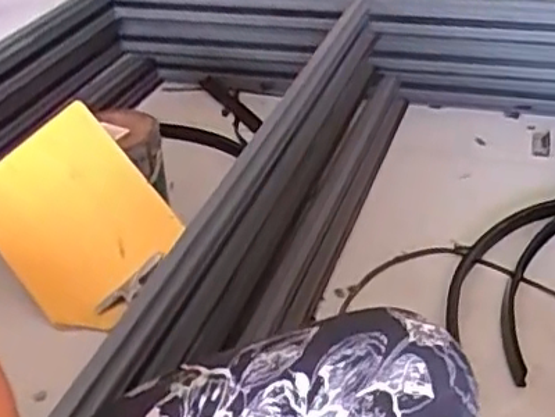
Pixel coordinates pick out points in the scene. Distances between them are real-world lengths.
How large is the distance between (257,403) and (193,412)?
0.115 ft

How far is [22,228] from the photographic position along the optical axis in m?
1.147

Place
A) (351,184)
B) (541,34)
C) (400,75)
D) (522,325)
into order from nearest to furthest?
(522,325), (351,184), (541,34), (400,75)

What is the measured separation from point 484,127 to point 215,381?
125.8cm

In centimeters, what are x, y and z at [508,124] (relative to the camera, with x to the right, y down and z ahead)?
(47.1, -17.1, 157.2)

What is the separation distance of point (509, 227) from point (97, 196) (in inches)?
25.25

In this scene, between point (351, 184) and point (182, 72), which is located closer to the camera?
point (351, 184)

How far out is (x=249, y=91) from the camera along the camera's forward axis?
1813 mm

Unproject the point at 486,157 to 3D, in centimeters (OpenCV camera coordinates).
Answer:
(39.7, -9.6, 146.9)

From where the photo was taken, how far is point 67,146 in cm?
118.1

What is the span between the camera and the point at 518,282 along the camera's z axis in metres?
1.114

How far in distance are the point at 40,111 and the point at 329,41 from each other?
0.638 meters

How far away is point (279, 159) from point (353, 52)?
0.356 m

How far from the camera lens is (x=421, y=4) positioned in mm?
1590

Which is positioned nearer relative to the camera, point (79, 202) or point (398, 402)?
point (398, 402)

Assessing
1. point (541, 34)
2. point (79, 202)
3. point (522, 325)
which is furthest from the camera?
point (541, 34)

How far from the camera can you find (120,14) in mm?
1841

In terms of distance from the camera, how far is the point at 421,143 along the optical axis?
1489 mm

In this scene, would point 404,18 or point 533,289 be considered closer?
point 533,289

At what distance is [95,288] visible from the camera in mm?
1120

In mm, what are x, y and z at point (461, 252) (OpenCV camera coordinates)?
(284, 68, 1196)

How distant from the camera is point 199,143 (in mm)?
1554

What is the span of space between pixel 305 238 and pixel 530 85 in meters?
0.642
